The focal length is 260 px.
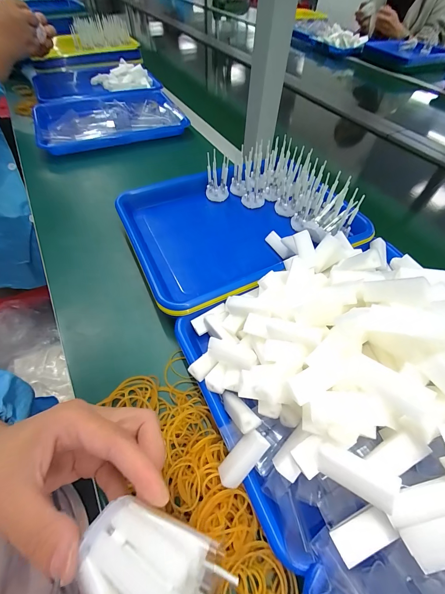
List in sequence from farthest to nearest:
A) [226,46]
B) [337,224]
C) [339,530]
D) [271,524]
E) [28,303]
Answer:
[226,46] > [28,303] > [337,224] > [271,524] > [339,530]

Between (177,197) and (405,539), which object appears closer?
(405,539)

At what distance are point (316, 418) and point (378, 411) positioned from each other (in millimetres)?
41

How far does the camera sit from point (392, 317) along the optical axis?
0.183 meters

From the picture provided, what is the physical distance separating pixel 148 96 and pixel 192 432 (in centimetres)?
87.7

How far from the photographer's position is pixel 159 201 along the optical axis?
17.40 inches

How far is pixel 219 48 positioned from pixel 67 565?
7.732 feet

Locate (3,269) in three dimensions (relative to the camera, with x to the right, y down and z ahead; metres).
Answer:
(-0.727, -0.091, 0.870)

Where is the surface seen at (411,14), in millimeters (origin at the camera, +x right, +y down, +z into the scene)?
(941, -1402, 1301)

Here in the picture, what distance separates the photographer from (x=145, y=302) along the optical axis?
0.336 metres

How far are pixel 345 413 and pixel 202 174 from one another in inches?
16.18

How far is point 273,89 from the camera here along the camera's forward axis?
1.422 ft

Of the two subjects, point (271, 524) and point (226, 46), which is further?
point (226, 46)

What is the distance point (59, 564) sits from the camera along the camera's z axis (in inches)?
4.80

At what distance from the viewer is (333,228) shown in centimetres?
38.8

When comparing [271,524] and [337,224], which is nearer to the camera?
[271,524]

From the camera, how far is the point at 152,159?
62.9 centimetres

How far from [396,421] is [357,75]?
185.1 cm

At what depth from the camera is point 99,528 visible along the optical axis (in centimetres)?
13.2

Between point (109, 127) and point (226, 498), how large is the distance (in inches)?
28.08

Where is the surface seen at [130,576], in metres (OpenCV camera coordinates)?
(-0.041, 0.124, 0.116)

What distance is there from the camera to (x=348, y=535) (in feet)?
0.554

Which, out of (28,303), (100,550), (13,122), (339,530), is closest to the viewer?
(100,550)
